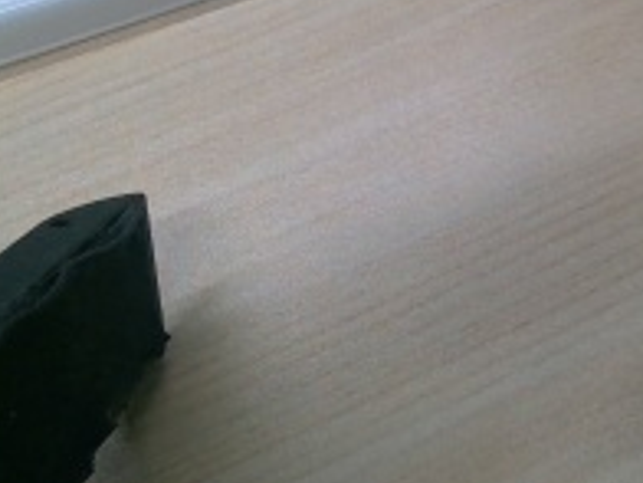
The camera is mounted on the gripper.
Query: How far is pixel (405,34) from me, looking through this camera (millimetres)?
Result: 120mm
Query: From the camera, how far is pixel (418,435) (millimetres)?
Result: 96mm
Query: So how far away from us is pixel (270,110) in this picture (millimetres)?
Result: 118mm
Query: How far would I have to move to get from pixel (542,64) to pixel (405,34) in a straight line (millimetres)?
Result: 24mm
Query: how far away is pixel (542,64) from the camera in this shot
[millimetres]
Result: 114mm
Query: Give the depth of pixel (342,225) relative to the camera. [millimetres]
Result: 109mm
Query: Where along the depth axis is pixel (8,241), counting from the camera (millimetres)?
Result: 115mm
Query: Let me know the depth of pixel (191,103). [millimetres]
Result: 121mm
